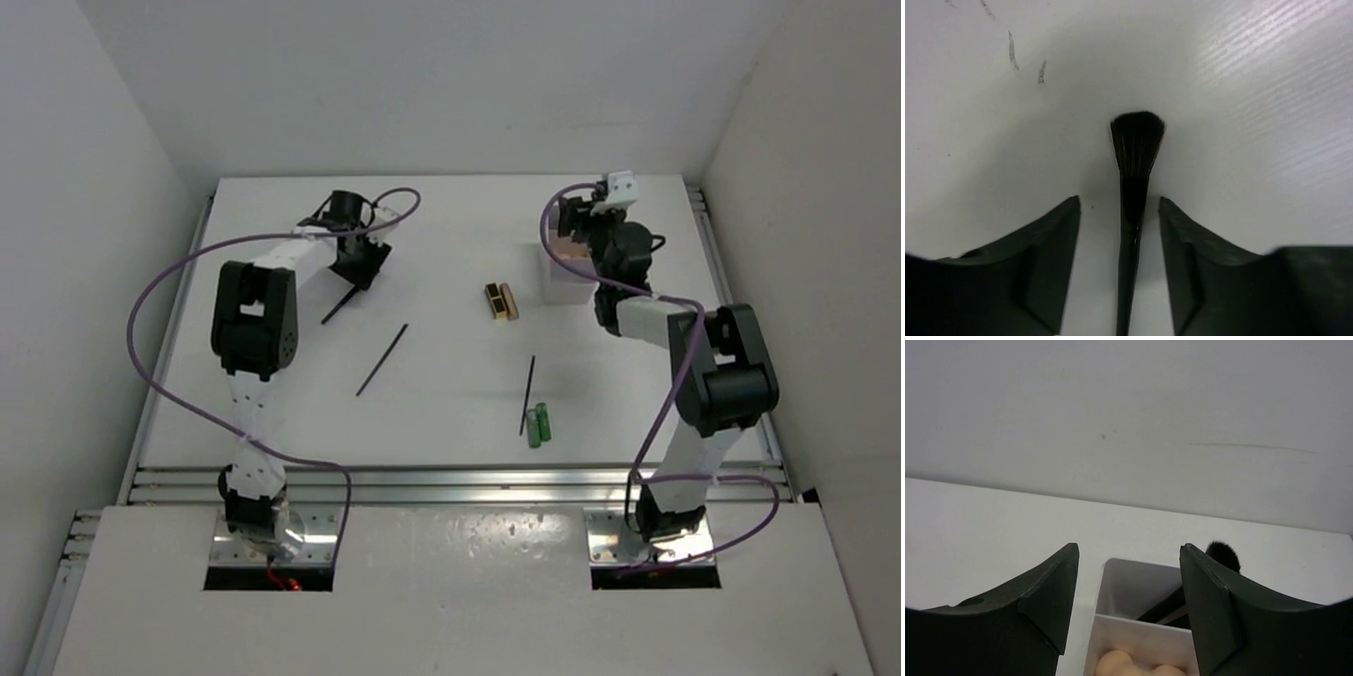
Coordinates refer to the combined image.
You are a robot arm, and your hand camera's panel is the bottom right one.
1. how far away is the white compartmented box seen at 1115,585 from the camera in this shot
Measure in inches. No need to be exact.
11 inches.
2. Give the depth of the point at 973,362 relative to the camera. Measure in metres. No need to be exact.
0.39 metres.
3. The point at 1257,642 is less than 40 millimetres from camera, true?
No.
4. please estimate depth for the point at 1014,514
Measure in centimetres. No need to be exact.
48 centimetres.
